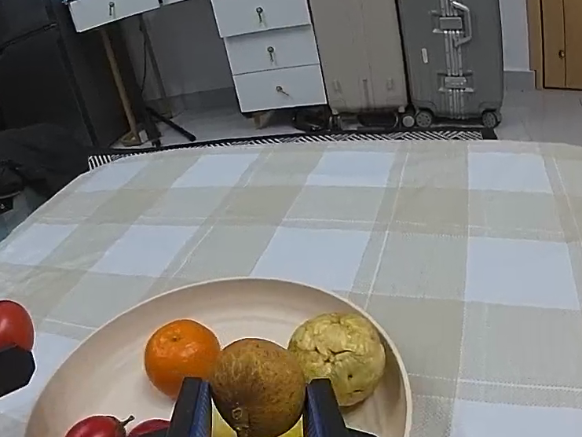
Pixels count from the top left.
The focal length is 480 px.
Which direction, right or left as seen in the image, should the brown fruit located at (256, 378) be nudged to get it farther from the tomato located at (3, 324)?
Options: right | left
right
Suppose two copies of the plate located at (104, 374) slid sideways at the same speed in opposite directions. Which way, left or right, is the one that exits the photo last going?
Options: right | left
right
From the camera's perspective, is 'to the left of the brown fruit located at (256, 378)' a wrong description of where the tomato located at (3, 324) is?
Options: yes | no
no
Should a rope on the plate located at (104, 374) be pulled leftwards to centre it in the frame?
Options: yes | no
no
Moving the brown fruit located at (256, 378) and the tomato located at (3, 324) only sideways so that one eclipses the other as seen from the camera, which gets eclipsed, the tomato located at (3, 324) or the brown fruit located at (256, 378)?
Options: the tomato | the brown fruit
the tomato
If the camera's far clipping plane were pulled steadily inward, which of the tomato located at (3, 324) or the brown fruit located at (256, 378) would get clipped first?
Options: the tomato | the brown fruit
the tomato
